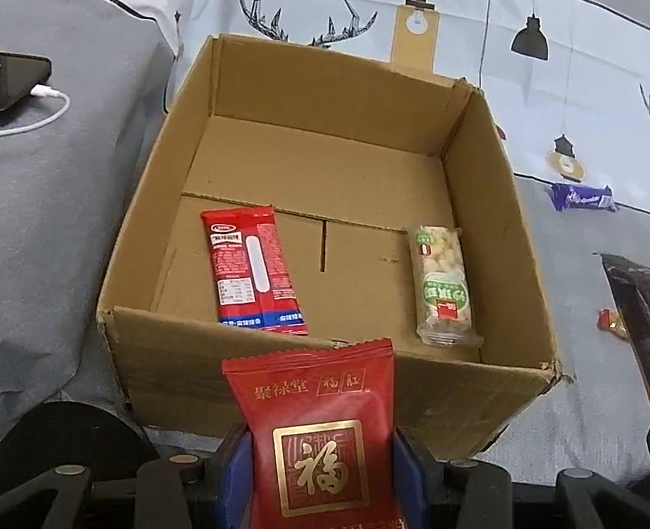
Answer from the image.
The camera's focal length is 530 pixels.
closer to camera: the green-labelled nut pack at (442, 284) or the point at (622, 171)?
green-labelled nut pack at (442, 284)
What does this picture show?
A gripper holds a red packet with a gold-framed Chinese character in front of an open cardboard box containing two packaged snacks, on a grey surface.
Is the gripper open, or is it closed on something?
It is closed on a red packet.
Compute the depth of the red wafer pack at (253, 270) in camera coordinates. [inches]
16.4
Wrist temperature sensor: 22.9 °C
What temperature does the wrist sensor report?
The wrist sensor reports 22.9 °C.
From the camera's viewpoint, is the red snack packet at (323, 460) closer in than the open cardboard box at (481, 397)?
yes
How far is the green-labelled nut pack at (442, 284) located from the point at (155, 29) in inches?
14.8
